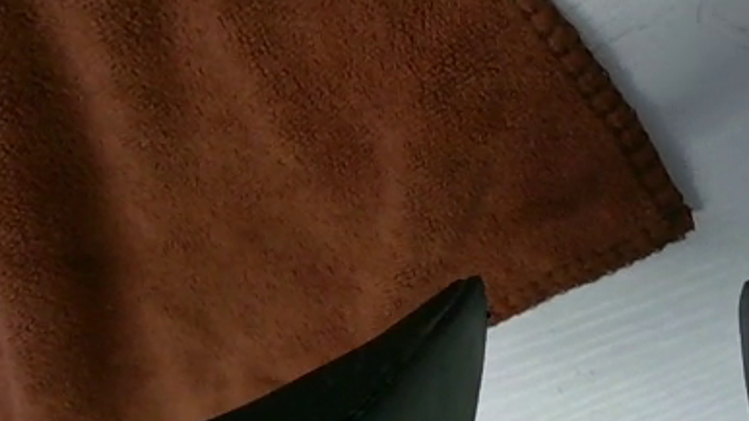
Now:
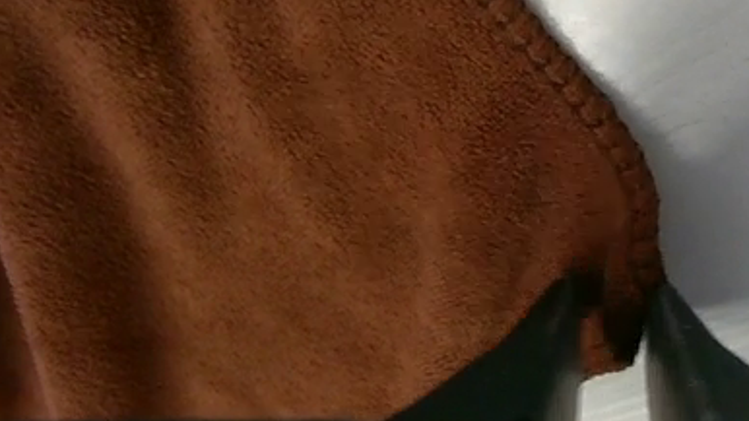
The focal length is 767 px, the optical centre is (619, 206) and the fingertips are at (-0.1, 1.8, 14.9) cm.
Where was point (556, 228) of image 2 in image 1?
[519, 152]
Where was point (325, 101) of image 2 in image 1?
[296, 18]
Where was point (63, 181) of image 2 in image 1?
[23, 86]
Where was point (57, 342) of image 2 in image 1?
[11, 253]
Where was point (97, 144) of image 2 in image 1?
[59, 51]
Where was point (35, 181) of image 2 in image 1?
out of view
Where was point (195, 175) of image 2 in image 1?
[158, 87]
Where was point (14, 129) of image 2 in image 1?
out of view
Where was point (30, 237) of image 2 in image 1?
out of view
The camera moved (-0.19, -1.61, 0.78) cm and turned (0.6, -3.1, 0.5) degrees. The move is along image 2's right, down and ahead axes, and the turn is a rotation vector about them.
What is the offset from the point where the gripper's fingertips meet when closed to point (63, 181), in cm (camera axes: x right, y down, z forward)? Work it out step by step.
Same point in image 1: (23, 86)
Lens distortion: small
Corrected for the turn = (23, 86) rotated by (-0.6, 3.1, -0.5) degrees = (87, 104)
Shift in y = 104 − 181 = -77 px
Pixels from centre = 104 − 206 = -102 px
Depth = (focal length × move down − pixels from centre × move ahead) ÷ shift = (767 × (-1.61) − (-102) × 0.78) ÷ (-77) = (-1234.87 − (-79.56)) ÷ (-77) = -1155.31 ÷ (-77) = 15.0 cm
Right of the camera ≈ -11.1 cm
Down from the camera ≈ -0.5 cm
From the fingertips = (right, down, depth) − fingertips = (-11.1, -0.5, 15.0) − (-0.1, 1.8, 14.9) = (-11.0, -2.3, 0.1) cm
Is that point where the fingertips would close? no
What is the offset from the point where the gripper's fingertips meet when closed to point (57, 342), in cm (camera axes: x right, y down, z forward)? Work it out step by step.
Same point in image 1: (11, 253)
Lens distortion: small
Corrected for the turn = (11, 253) rotated by (-0.6, 3.1, -0.5) degrees = (76, 264)
Shift in y = 264 − 342 = -78 px
Pixels from centre = 264 − 206 = 58 px
Depth = (focal length × move down − pixels from centre × move ahead) ÷ shift = (767 × (-1.61) − 58 × 0.78) ÷ (-78) = (-1234.87 − 45.24) ÷ (-78) = -1280.11 ÷ (-78) = 16.4 cm
Right of the camera ≈ -12.2 cm
Down from the camera ≈ 3.0 cm
From the fingertips = (right, down, depth) − fingertips = (-12.2, 3.0, 16.4) − (-0.1, 1.8, 14.9) = (-12.1, 1.2, 1.5) cm
Is that point where the fingertips would close? no
